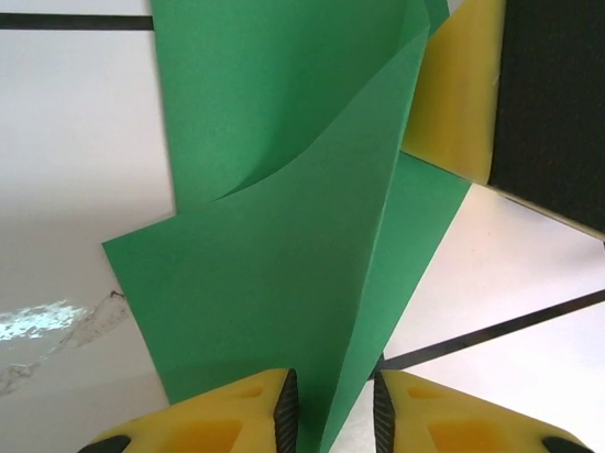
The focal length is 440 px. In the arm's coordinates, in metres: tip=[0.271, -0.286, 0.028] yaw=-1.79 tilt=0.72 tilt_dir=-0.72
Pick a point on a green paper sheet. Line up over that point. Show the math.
Green paper sheet: pixel (294, 253)
Where the gripper would land: (317, 380)
Error right in the picture ≈ -0.006 m
Error up in the picture ≈ 0.030 m
Picture right, in the arm's axes = (cos(yaw), sin(yaw)) = (cos(-1.79), sin(-1.79)) = (-0.217, -0.976)
Picture up, in the arm's axes = (-sin(yaw), cos(yaw)) = (0.976, -0.217)
Move = error right × picture right + error up × picture up = -0.006 × (-0.217, -0.976) + 0.030 × (0.976, -0.217) = (0.031, -0.001) m
Target = tip + move = (0.271, -0.286) + (0.031, -0.001) = (0.302, -0.287) m
Length of the move = √(0.031² + (-0.001)²) = 0.031 m
Already lined up (within 0.02 m)? 0.031 ≥ 0.02, so no
